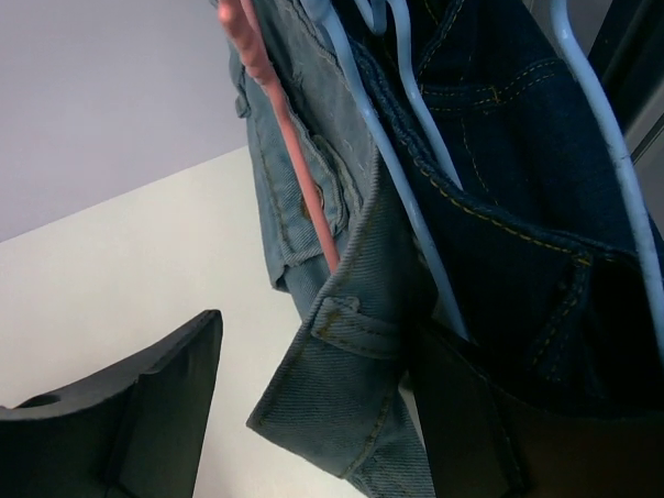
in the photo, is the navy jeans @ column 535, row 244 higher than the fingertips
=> Yes.
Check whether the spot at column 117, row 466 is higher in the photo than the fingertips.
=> No.
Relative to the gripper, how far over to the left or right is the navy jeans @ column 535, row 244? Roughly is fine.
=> Right: 6 cm.
